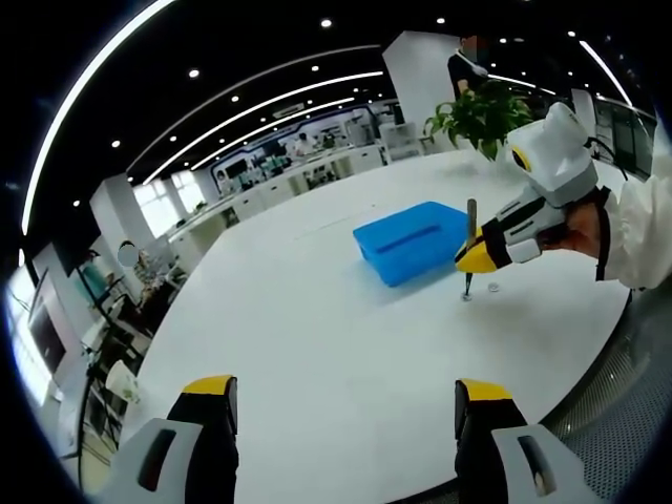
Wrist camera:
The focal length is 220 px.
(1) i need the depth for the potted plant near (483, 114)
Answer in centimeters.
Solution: The camera is 42.0 centimeters from the potted plant near (483, 114).
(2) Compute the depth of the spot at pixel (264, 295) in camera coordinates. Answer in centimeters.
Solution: Maybe 39.2 centimeters.
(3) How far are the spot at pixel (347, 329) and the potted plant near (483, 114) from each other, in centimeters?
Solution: Approximately 65.9 centimeters.
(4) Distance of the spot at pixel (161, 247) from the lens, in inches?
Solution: Somewhere near 62.0 inches.
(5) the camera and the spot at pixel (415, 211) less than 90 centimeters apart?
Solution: yes
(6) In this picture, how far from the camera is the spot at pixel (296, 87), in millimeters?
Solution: The depth is 3239 millimeters.
